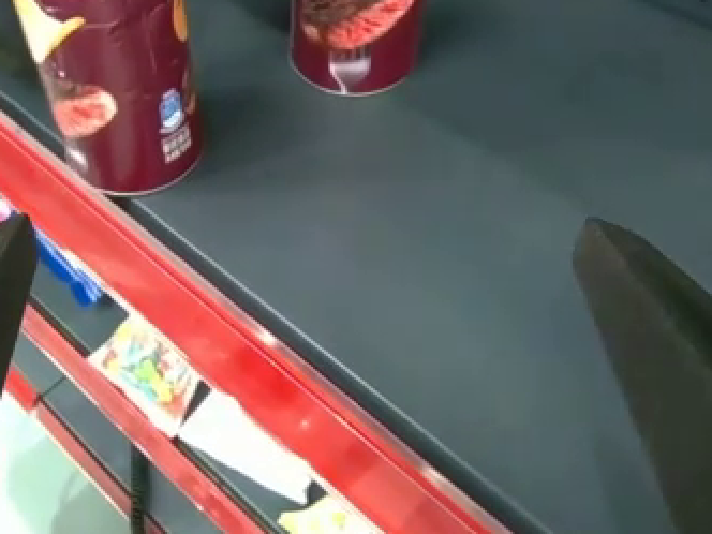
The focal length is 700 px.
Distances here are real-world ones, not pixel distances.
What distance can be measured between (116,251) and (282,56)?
0.457 ft

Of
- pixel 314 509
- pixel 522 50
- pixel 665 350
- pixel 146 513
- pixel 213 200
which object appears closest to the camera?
pixel 665 350

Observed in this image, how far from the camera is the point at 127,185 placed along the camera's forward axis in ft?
0.95

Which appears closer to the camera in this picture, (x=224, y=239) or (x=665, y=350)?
(x=665, y=350)

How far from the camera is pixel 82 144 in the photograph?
271 mm

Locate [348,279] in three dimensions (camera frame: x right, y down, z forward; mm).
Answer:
(-4, 5, 290)

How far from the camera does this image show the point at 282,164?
325mm

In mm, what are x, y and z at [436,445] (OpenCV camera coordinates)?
(27, 63, 254)

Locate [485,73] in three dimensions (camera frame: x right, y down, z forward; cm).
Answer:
(6.4, -9.8, 37.2)

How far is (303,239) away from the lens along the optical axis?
30.0 centimetres

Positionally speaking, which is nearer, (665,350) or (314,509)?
(665,350)

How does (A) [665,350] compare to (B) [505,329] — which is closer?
(A) [665,350]

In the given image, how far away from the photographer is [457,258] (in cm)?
30.3

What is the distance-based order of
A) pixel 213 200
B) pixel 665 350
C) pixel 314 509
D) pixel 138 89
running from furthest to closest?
pixel 314 509 > pixel 213 200 > pixel 138 89 > pixel 665 350

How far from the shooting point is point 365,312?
282 mm

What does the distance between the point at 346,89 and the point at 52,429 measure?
93.3cm

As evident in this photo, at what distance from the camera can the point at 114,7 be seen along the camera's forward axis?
0.22 m

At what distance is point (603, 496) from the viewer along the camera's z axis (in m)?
0.25

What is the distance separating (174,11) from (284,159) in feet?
0.32

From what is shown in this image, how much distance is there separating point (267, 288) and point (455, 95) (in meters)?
0.15

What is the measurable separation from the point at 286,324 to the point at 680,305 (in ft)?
0.62

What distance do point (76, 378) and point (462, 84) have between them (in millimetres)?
546

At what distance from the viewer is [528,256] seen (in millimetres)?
307
